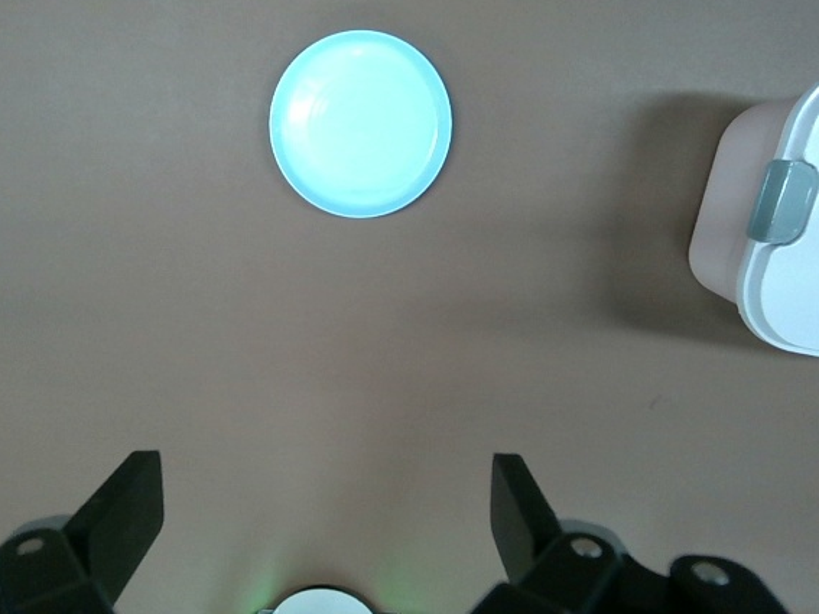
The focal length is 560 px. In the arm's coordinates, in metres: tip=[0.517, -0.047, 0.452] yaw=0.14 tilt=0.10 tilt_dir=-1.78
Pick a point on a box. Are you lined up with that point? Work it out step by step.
Box: at (761, 231)
Going straight down, the gripper lands at: (365, 255)
Error right in the image ≈ 0.320 m
Error up in the image ≈ 0.037 m
Image right, in the arm's axes = (cos(yaw), sin(yaw)) = (cos(0.14), sin(0.14)) = (0.990, 0.140)
Image up, in the arm's axes = (-sin(yaw), cos(yaw)) = (-0.140, 0.990)
Move = error right × image right + error up × image up = 0.320 × (0.990, 0.140) + 0.037 × (-0.140, 0.990) = (0.312, 0.081) m
Goal = tip + move = (0.517, -0.047) + (0.312, 0.081) = (0.829, 0.034) m
Distance to move = √(0.312² + 0.081²) = 0.322 m
Lined up (within 0.02 m)? 0.322 ≥ 0.02, so no
